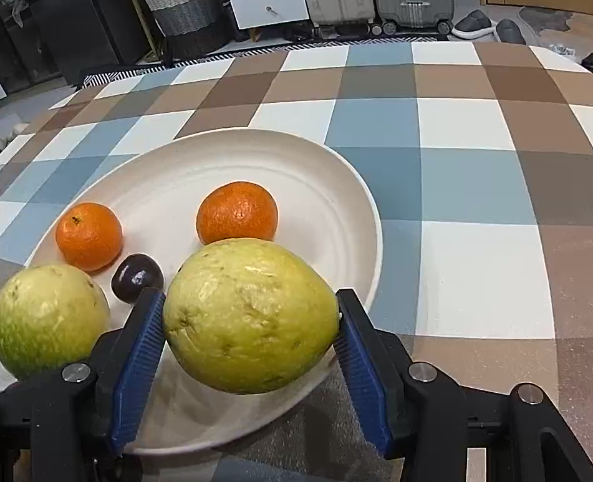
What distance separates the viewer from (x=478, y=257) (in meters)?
0.19

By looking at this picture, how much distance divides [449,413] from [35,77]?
319.8 centimetres

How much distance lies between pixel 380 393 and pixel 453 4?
6.223ft

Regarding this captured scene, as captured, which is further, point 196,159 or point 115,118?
point 115,118

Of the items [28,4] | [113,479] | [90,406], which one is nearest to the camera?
[90,406]

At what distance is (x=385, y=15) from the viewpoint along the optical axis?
5.051ft

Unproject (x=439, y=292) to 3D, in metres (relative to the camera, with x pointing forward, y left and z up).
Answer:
(0.183, -0.072, -0.027)

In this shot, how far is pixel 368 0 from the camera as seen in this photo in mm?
1515

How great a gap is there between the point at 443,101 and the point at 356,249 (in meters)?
0.18

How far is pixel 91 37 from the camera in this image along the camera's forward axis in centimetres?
179.7

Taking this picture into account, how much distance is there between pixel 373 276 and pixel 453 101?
0.674 ft

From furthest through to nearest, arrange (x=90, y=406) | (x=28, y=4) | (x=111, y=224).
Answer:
(x=28, y=4) → (x=111, y=224) → (x=90, y=406)

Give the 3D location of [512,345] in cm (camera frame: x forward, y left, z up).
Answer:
(15.6, -10.3, -5.0)

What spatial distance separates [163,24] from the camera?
5.679 ft

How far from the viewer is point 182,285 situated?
0.11 m

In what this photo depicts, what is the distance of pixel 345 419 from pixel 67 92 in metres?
2.65

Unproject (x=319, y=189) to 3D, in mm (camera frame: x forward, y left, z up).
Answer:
(230, -14, 31)

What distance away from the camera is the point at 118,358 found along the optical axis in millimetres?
81

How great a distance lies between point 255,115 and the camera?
0.33 metres

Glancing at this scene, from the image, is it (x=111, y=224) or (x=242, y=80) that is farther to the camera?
(x=242, y=80)

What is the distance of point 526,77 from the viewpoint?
0.29m

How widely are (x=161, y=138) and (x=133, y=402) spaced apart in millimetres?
303
